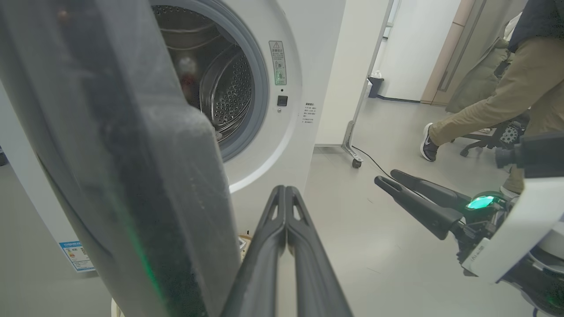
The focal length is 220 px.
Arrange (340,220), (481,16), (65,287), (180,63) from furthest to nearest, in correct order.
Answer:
1. (481,16)
2. (340,220)
3. (180,63)
4. (65,287)

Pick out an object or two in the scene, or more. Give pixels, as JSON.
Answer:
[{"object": "wheeled stand", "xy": [356, 158]}, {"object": "door", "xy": [131, 176]}]

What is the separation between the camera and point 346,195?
3.455ft

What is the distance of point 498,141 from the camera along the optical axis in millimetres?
1705

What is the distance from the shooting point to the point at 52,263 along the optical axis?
44.7cm

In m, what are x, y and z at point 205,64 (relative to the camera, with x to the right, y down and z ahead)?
(-0.218, -0.296, 0.601)

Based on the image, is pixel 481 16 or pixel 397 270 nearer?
pixel 397 270

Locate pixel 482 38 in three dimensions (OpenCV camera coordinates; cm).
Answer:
(268.6, -175.9, 272.9)

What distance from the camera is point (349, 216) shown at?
3.046 ft

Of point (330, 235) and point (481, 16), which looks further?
point (481, 16)

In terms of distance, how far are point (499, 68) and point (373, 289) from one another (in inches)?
79.56

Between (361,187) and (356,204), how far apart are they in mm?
173

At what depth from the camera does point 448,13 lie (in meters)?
2.630

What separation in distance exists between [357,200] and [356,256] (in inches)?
14.08

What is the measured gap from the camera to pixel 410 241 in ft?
2.994

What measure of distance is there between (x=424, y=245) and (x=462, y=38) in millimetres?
3451

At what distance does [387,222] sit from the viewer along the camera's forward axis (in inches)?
38.42

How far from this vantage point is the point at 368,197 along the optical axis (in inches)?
43.31
